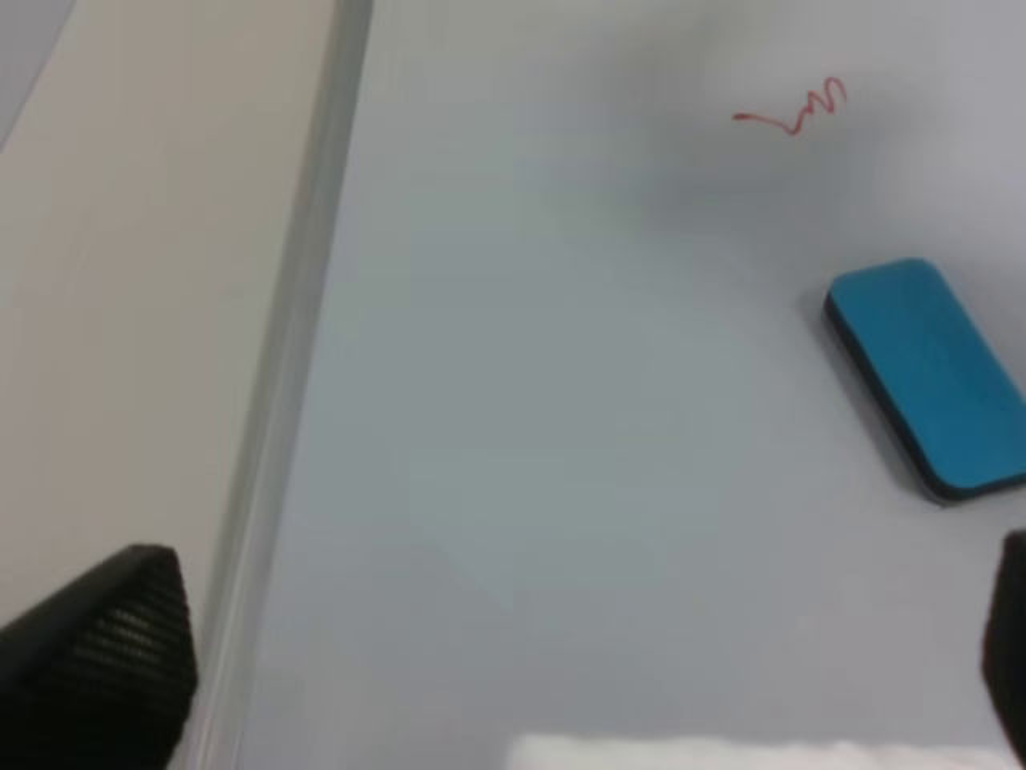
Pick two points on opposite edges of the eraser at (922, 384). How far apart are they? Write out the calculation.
Real size ≈ 5.1 cm
Endpoints: (880, 409), (988, 347)
Apparent size = √((988 − 880)² + (409 − 347)²) = 125 px
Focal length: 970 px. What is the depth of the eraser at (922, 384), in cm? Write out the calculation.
Depth = focal length × real size ÷ apparent size = 970 × 5.1 ÷ 125 = 39.6 cm
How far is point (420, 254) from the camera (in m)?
0.454
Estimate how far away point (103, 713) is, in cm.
10.4
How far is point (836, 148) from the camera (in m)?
0.488
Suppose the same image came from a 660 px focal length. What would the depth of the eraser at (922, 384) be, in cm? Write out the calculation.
Depth = focal length × real size ÷ apparent size = 660 × 5.1 ÷ 125 = 26.9 cm
